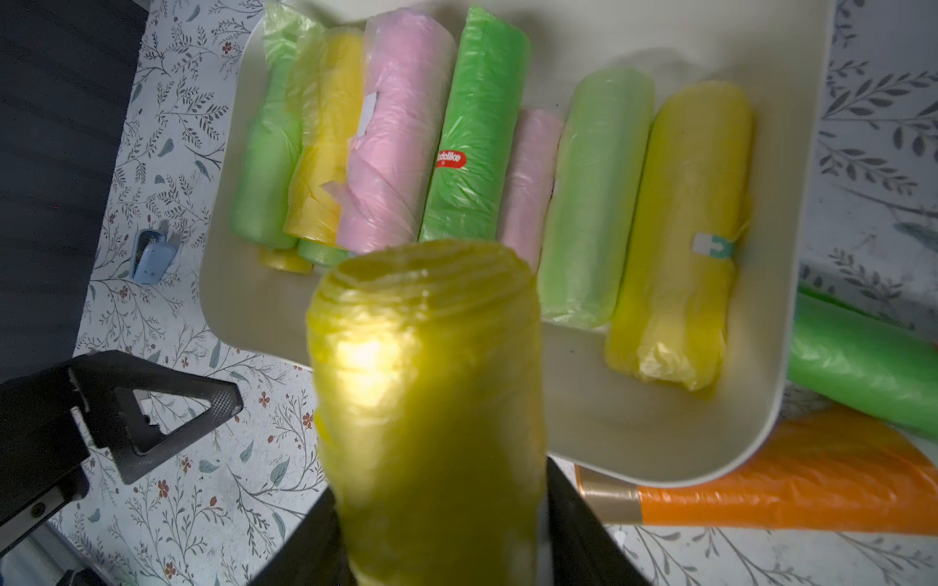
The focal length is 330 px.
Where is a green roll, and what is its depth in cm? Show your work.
Location: (464, 198)
Endpoints: (443, 122), (512, 136)
Apparent size = √((512 - 443)² + (136 - 122)²) = 70 px
Actual size ≈ 4.0 cm
Distance from the camera = focal length · actual size / apparent size = 330 · 4.0 / 70 = 18.9 cm
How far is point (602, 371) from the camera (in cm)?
22.0
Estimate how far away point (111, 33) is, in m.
0.48
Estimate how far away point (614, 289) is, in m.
0.19
